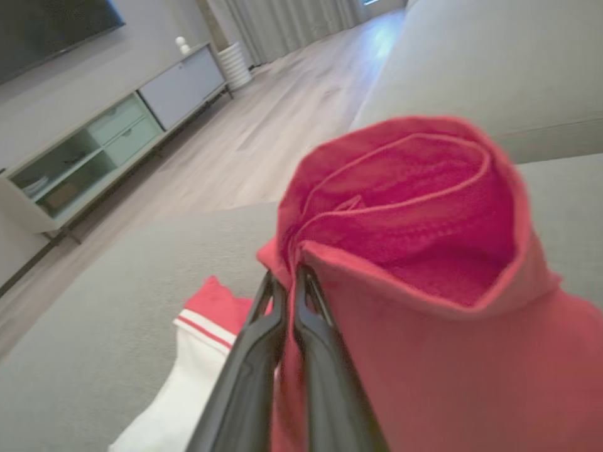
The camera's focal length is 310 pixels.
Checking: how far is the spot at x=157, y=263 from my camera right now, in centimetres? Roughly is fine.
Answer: Roughly 40 centimetres.
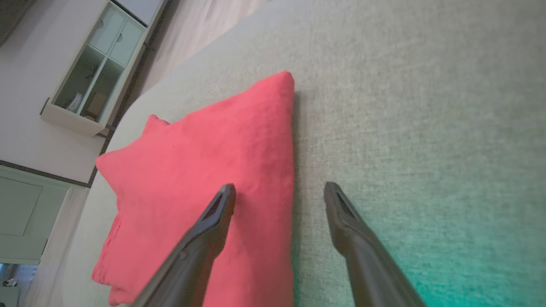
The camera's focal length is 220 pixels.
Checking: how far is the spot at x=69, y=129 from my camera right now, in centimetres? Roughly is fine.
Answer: Roughly 171 centimetres.
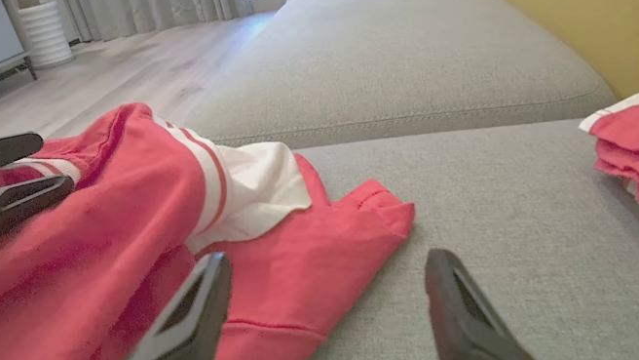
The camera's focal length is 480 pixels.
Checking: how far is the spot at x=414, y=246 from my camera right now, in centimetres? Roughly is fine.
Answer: Roughly 24 centimetres.
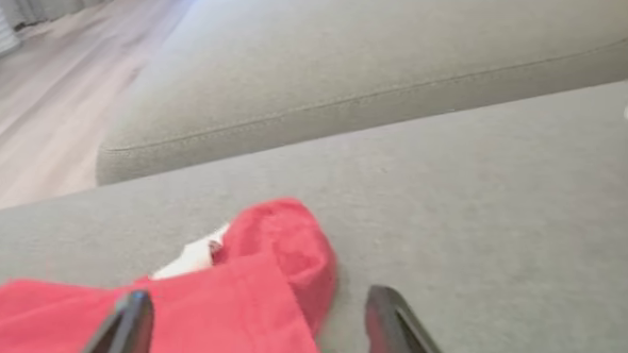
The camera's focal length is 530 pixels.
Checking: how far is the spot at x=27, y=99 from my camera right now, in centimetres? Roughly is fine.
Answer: Roughly 204 centimetres.
